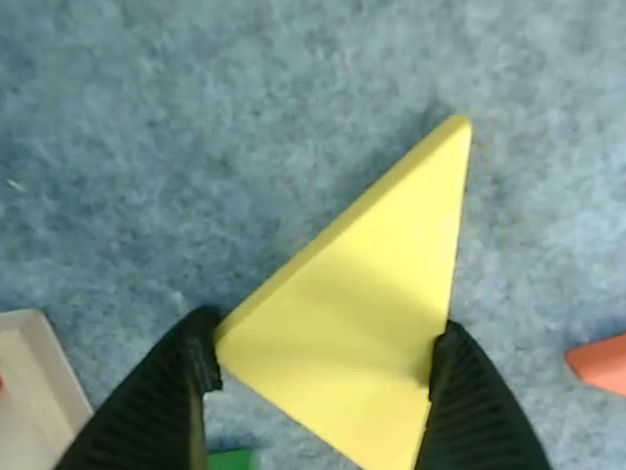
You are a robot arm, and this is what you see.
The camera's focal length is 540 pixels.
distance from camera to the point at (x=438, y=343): 4.3 inches
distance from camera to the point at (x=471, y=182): 4.2 inches
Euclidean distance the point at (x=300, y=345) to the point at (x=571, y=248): 2.4 inches
